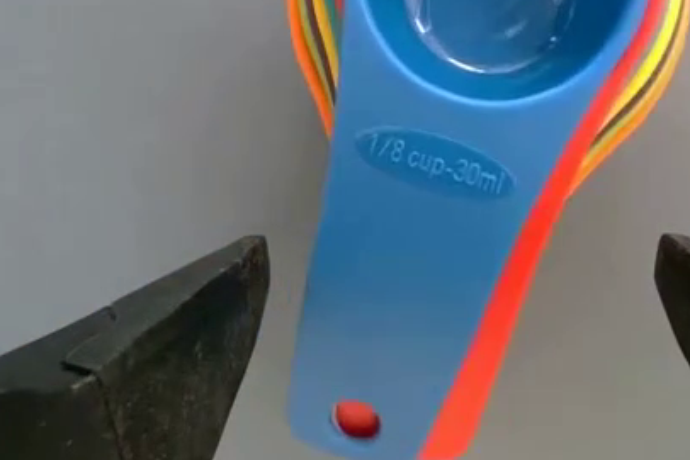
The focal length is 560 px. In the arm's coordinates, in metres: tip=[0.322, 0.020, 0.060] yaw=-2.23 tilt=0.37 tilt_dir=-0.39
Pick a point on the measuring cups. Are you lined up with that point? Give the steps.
Measuring cups: pixel (476, 22)
Going straight down, the gripper lands at: (482, 271)
Gap right in the image ~ -0.001 m
Gap up in the image ~ 0.050 m
Image right, in the arm's axes = (cos(yaw), sin(yaw)) = (cos(-2.23), sin(-2.23)) = (-0.612, -0.790)
Image up, in the arm's axes = (-sin(yaw), cos(yaw)) = (0.790, -0.612)
Move = gap right * image right + gap up * image up = -0.001 * (-0.612, -0.790) + 0.050 * (0.790, -0.612) = (0.040, -0.030) m
New position = tip + move = (0.322, 0.020) + (0.040, -0.030) = (0.362, -0.010) m
Distance to move = sqrt(0.040**2 + (-0.030)**2) = 0.050 m
Lined up (within 0.02 m)? 0.050 >= 0.02, so no
